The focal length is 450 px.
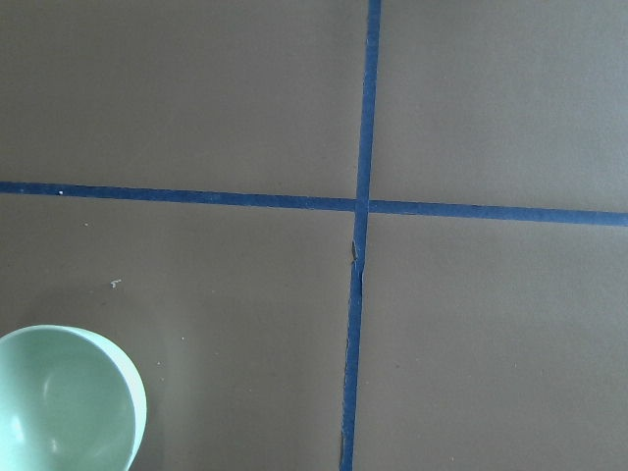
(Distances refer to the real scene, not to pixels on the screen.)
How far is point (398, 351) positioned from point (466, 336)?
2.12 inches

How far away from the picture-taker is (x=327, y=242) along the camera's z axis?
1.194 ft

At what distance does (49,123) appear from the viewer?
38.5cm

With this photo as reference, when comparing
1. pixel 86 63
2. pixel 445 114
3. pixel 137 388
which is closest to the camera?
pixel 137 388

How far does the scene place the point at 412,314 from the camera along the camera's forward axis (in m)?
0.357

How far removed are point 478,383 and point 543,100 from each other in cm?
22.6

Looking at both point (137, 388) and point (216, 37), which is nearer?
point (137, 388)

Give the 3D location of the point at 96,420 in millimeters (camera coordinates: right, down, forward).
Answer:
(-178, 152, 368)

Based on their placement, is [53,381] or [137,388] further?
[53,381]

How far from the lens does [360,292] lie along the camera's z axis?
1.184ft

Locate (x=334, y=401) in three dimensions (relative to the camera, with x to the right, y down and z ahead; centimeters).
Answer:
(1.5, 13.3, 36.0)

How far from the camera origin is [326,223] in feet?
1.196

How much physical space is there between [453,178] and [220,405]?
0.858 ft

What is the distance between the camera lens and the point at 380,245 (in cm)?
36.1

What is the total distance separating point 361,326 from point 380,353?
26mm

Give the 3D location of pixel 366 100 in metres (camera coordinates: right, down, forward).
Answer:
(0.041, -0.107, 0.364)

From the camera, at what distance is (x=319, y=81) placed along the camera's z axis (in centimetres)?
36.8

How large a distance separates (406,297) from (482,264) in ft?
0.210

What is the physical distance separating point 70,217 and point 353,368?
10.50 inches

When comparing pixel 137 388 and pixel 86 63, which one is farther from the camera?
pixel 86 63

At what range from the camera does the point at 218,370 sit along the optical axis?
36.9 cm

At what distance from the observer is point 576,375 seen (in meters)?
0.346

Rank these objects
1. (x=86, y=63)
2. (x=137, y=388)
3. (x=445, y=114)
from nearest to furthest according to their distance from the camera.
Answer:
(x=137, y=388), (x=445, y=114), (x=86, y=63)
